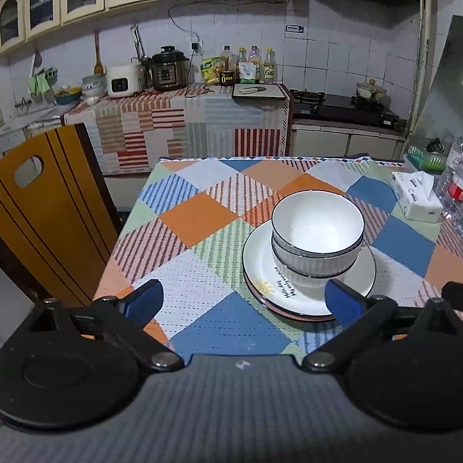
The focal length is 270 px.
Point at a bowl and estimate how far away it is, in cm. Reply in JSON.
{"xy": [312, 222], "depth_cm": 34.4}
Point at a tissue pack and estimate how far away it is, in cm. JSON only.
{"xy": [420, 204], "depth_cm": 49.3}
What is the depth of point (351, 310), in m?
0.103
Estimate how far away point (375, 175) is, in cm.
67.0
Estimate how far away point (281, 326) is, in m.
0.351
